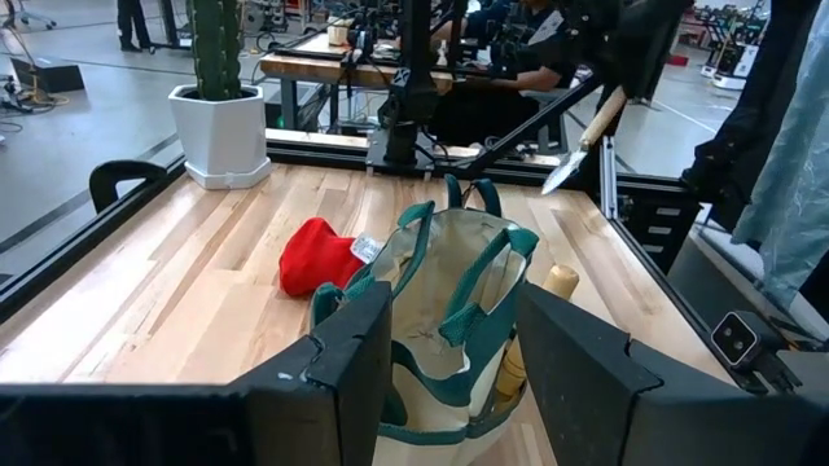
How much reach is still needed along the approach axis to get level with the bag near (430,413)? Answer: 8.3 cm
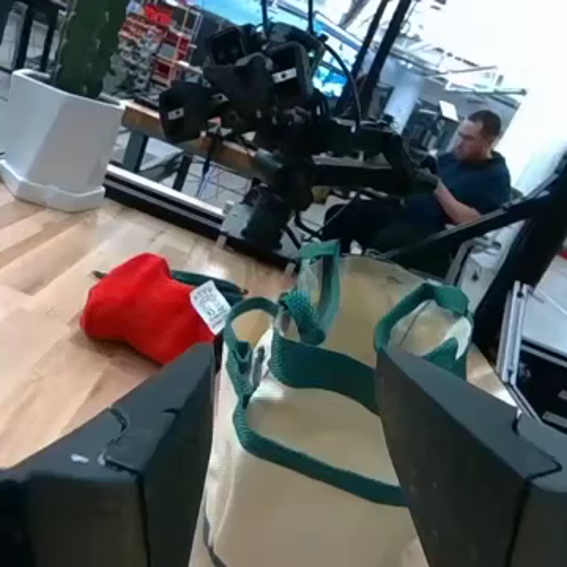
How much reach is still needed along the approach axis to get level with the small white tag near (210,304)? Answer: 26.6 cm
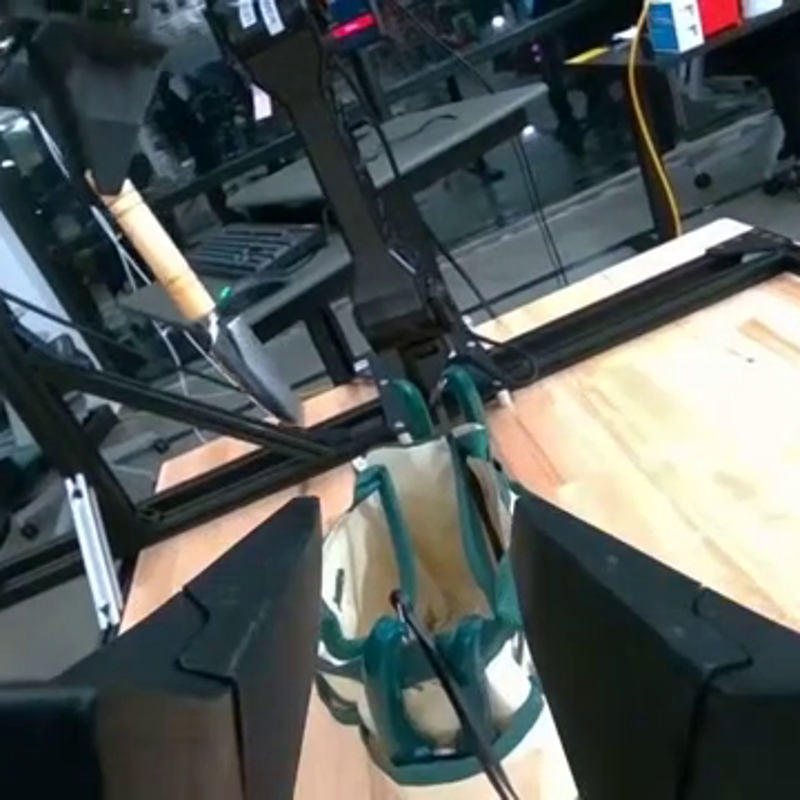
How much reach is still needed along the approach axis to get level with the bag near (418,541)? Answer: 25.2 cm
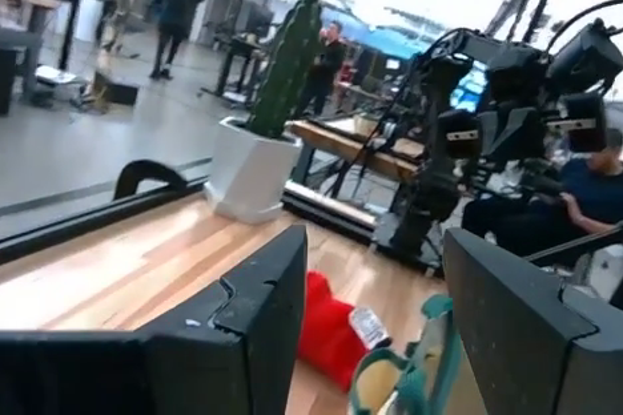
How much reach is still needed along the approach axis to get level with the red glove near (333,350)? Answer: 22.5 cm
